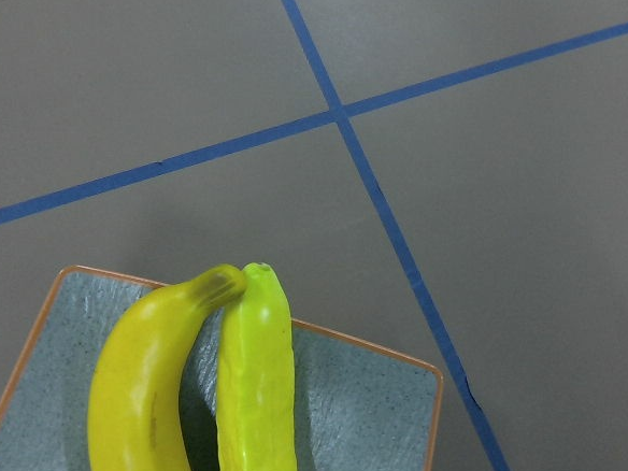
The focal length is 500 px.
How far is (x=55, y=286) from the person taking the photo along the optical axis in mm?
250

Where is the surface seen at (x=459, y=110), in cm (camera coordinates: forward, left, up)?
(39.2, -11.4, 9.8)

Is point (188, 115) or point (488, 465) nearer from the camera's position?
point (488, 465)

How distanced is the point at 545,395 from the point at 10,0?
18.54 inches

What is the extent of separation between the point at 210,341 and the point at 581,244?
285mm

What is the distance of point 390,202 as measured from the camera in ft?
1.189

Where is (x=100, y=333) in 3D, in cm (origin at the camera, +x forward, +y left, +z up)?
(25.6, 11.0, -5.1)

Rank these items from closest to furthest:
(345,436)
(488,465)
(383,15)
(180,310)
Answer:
(180,310) → (345,436) → (488,465) → (383,15)

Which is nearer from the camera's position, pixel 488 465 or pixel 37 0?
pixel 488 465

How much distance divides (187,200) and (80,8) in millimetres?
169

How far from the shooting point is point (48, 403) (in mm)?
244

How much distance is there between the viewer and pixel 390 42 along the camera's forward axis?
15.73 inches

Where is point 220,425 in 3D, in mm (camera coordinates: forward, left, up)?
(240, 45, -92)

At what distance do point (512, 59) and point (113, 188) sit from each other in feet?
1.079

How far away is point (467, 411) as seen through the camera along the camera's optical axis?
0.331 meters

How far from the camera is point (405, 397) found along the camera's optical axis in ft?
0.874

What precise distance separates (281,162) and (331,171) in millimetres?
37

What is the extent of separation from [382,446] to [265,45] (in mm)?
291

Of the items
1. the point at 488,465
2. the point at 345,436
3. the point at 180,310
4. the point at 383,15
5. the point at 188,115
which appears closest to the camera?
the point at 180,310

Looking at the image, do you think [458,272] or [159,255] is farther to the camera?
[458,272]

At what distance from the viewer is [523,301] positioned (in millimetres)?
358

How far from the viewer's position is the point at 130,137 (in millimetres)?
345

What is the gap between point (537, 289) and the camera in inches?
14.25
